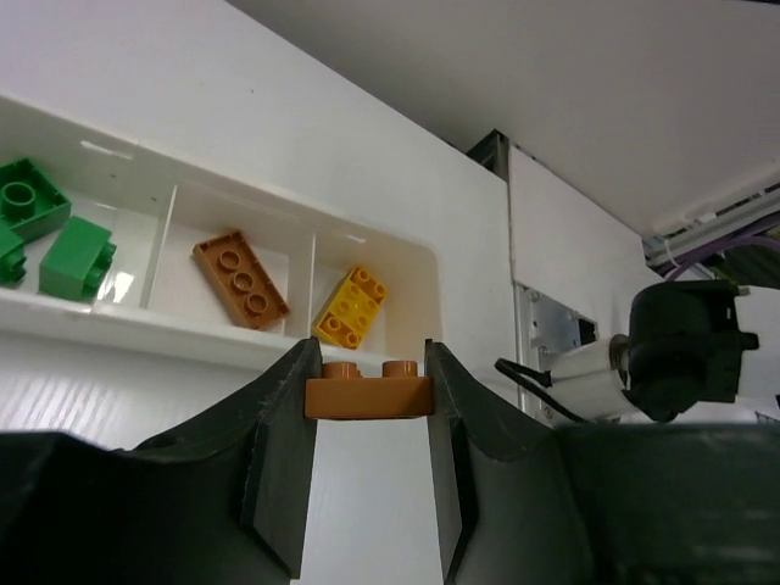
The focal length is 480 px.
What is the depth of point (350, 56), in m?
0.496
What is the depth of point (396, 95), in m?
0.532
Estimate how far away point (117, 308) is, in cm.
20.6
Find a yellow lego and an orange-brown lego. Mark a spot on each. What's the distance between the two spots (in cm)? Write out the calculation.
Yellow lego: pixel (343, 323), depth ≈ 31.5 cm
Orange-brown lego: pixel (241, 285), depth ≈ 29.8 cm
Offset across the image ≈ 6.6 cm
Depth offset = 31.5 − 29.8 = 1.7 cm
Total distance = √(offset across the image² + depth offset²) = √(6.6² + 1.7²) = 6.8 cm
